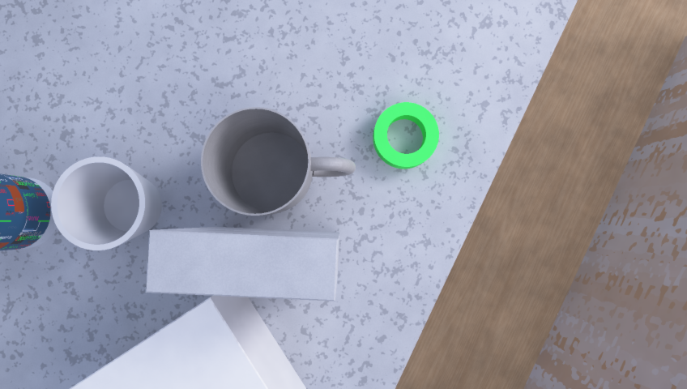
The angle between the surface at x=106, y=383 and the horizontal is 0 deg.
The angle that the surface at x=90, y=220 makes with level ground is 82 deg.
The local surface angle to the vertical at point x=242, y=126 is 2 deg.
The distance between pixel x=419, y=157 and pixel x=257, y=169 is 5.3 inches.
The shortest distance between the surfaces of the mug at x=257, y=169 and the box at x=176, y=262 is 0.4 inches.
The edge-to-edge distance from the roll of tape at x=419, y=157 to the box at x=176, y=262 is 2.8 inches.
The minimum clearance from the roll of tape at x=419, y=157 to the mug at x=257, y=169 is 1.2 inches.
